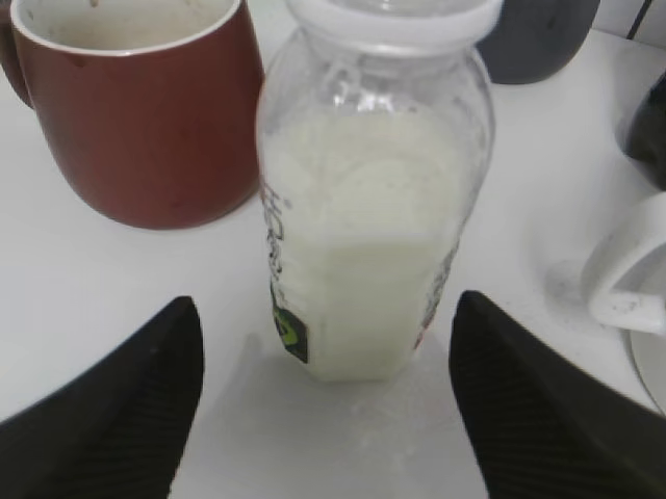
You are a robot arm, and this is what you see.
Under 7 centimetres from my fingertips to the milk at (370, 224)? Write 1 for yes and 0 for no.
1
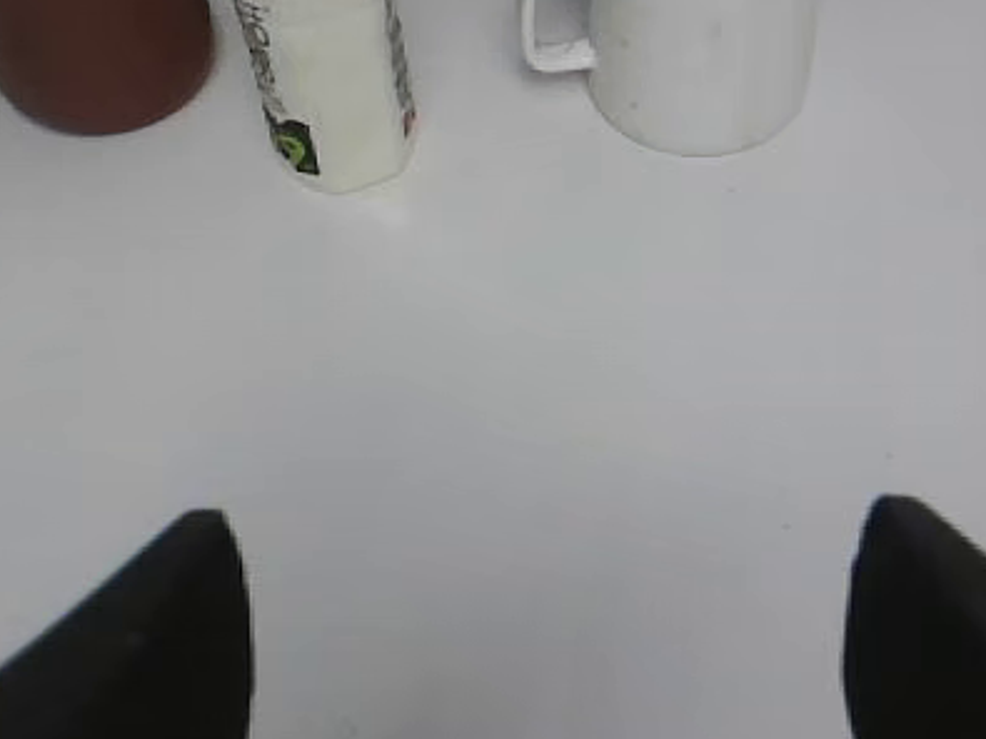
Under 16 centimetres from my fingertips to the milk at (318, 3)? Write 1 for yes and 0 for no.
0
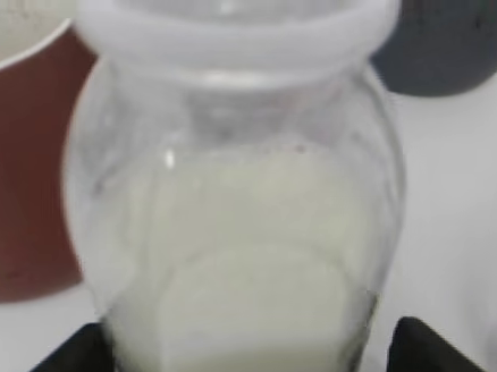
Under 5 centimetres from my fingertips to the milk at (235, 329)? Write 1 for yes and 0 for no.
1
